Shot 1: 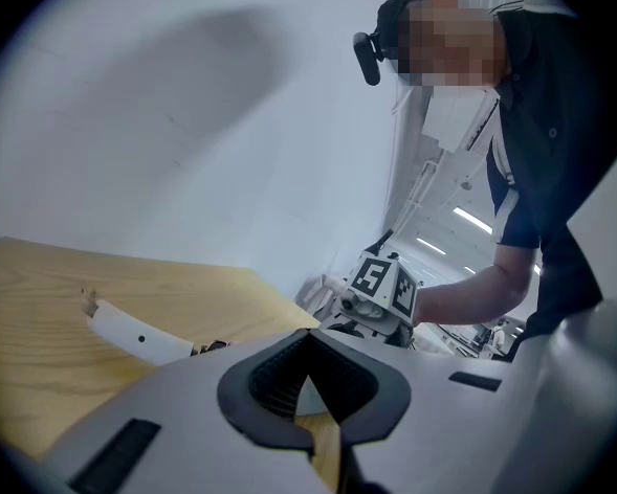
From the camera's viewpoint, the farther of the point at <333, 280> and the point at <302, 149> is the point at <333, 280>.
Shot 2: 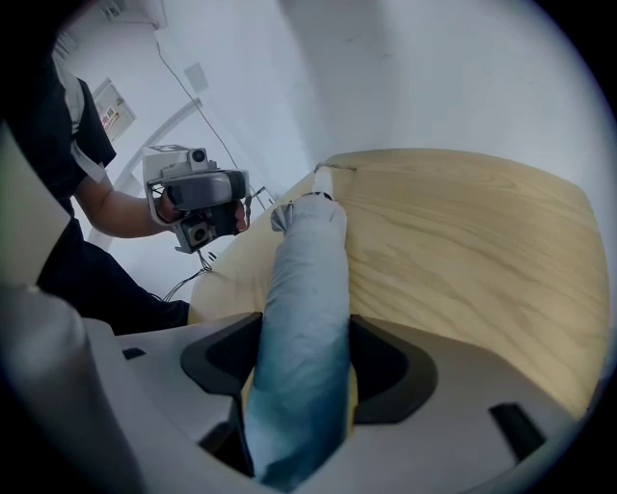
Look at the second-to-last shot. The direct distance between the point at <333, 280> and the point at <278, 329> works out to 75.6 cm.
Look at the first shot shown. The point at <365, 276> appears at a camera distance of 21.5 cm.
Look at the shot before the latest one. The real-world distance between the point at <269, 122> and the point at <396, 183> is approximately 325.9 cm.
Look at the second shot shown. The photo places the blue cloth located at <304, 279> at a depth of 9.5 cm.
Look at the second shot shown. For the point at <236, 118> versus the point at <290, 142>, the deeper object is the point at <236, 118>.
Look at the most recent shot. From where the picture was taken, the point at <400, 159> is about 23.5 cm away.
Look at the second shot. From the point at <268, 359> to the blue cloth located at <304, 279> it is 5.2 cm.
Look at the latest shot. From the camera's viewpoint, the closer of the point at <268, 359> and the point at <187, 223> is the point at <268, 359>.
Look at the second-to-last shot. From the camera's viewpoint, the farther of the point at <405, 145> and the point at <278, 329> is the point at <405, 145>.
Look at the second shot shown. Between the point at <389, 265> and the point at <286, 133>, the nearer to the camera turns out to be the point at <389, 265>.
